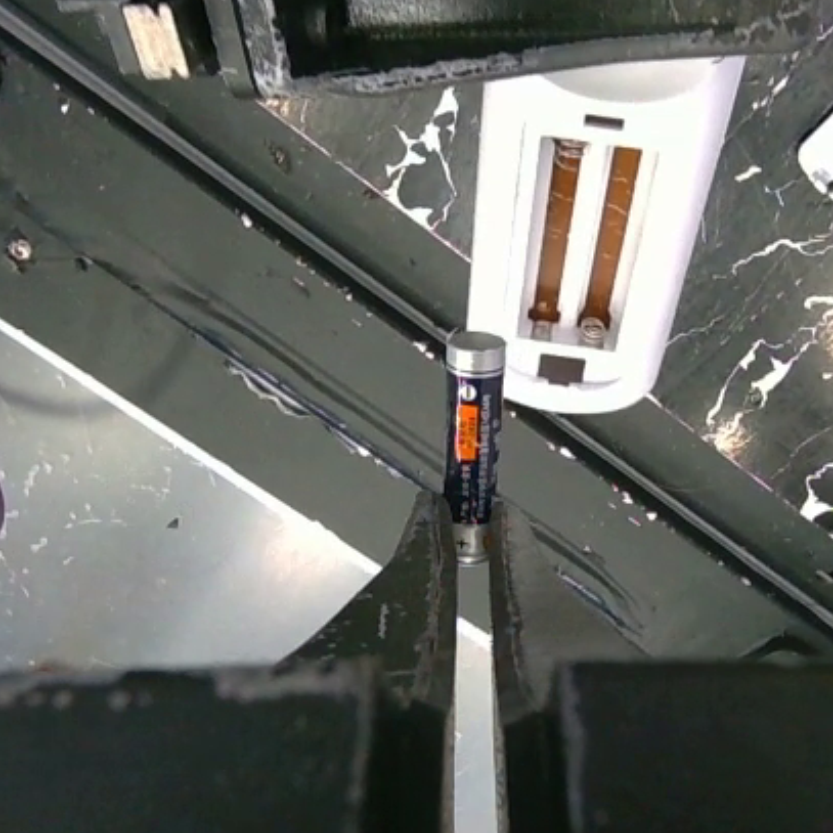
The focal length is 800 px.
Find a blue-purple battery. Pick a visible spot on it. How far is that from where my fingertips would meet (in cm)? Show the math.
Where the fingertips would meet: pixel (485, 522), depth ≈ 14.9 cm
Blue-purple battery: pixel (475, 357), depth ≈ 13.1 cm
Ahead = object depth − fingertip depth = 13.1 − 14.9 = -1.8 cm
Right of the fingertips ≈ -0.1 cm
Down from the fingertips ≈ -2.9 cm
Distance = √(ahead² + right² + down²) = √((-1.8)² + (-0.1)² + (-2.9)²) = 3.4 cm
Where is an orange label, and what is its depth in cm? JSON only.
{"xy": [467, 420], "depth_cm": 13.5}
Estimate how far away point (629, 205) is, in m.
0.152
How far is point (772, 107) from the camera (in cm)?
26.2
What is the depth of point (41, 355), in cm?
37.5
